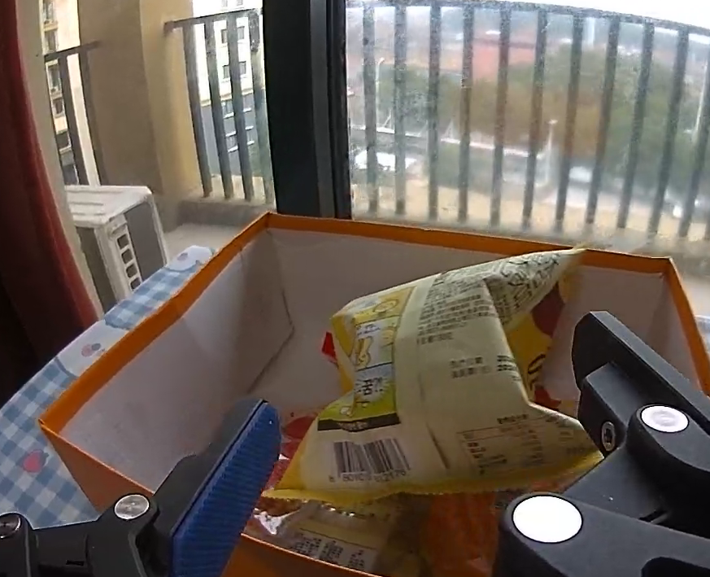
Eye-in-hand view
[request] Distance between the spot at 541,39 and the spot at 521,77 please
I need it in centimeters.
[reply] 5.5 centimeters
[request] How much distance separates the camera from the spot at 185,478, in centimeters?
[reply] 8.9 centimeters
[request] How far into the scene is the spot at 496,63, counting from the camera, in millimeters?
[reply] 551 millimeters
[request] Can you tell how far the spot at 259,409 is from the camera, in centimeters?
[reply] 11.0 centimeters
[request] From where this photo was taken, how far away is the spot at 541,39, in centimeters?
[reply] 51.5 centimeters
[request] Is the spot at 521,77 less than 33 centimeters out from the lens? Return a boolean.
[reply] false
